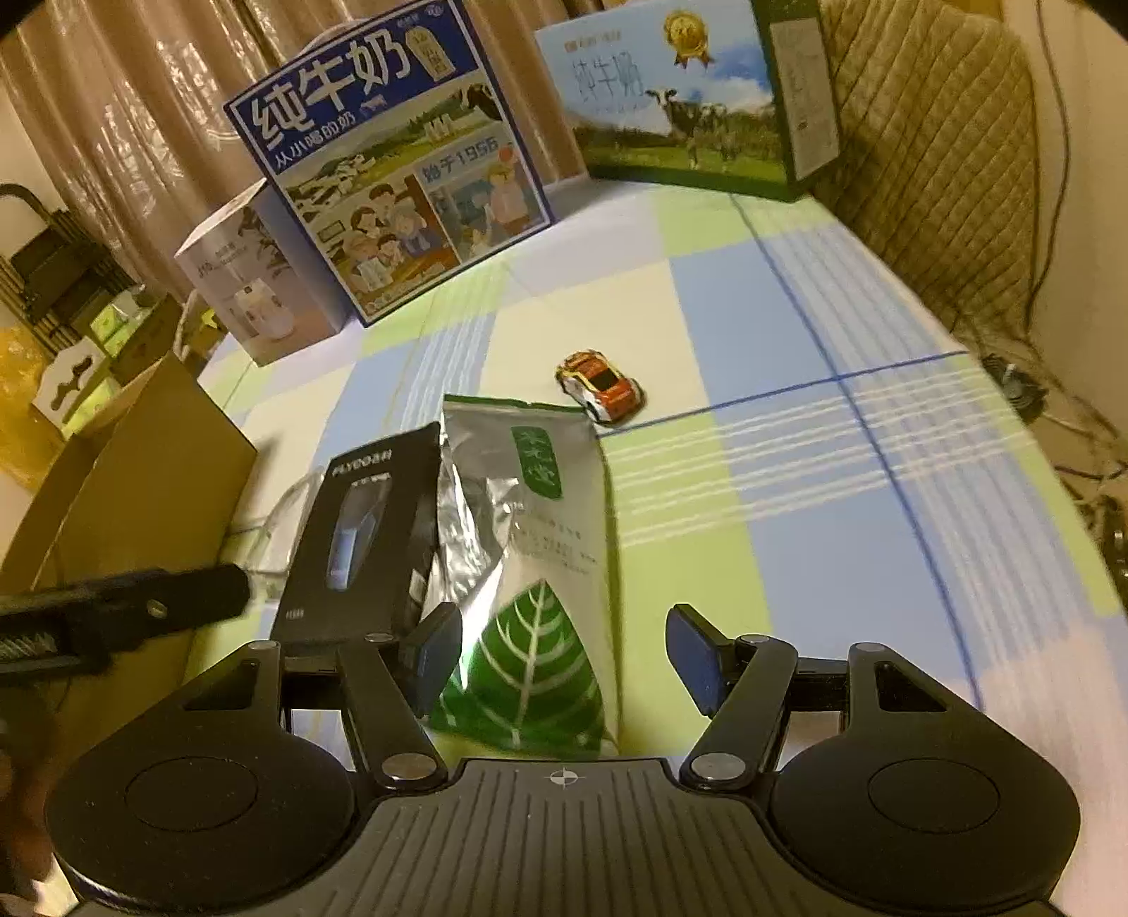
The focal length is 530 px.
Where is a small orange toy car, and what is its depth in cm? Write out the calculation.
Position in the image: (605, 393)
Endpoints: (581, 405), (616, 370)
Apparent size = √((616 − 581)² + (405 − 370)²) = 49 px
Physical size ≈ 2.8 cm
Depth = focal length × physical size ÷ apparent size = 530 × 2.8 ÷ 49 = 30.3 cm
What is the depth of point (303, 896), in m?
0.034
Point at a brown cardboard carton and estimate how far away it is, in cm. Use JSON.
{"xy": [142, 488], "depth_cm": 28.9}
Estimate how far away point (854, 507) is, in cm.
21.3
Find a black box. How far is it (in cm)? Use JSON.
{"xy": [370, 539], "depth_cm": 24.0}
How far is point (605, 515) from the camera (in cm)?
24.5
